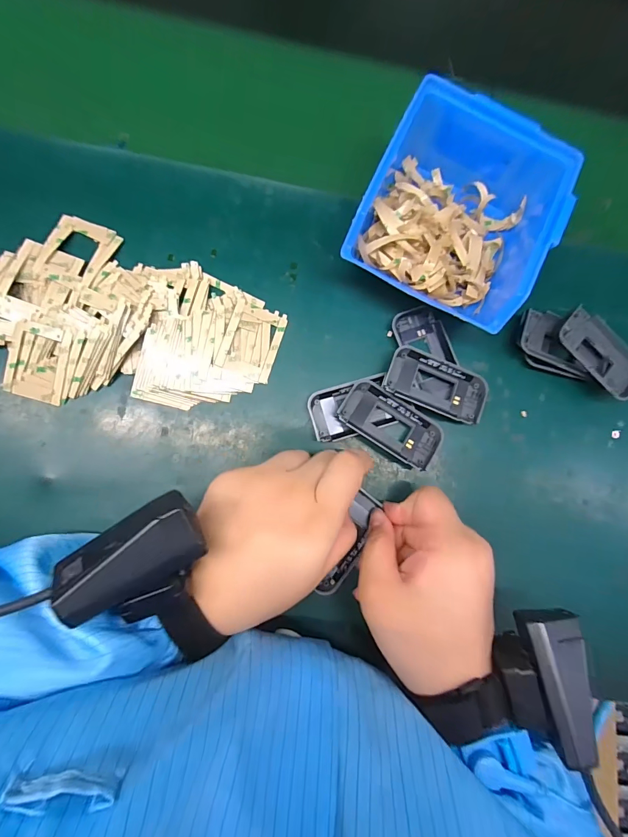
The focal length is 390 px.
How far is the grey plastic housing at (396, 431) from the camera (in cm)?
28.5
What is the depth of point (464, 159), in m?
0.247
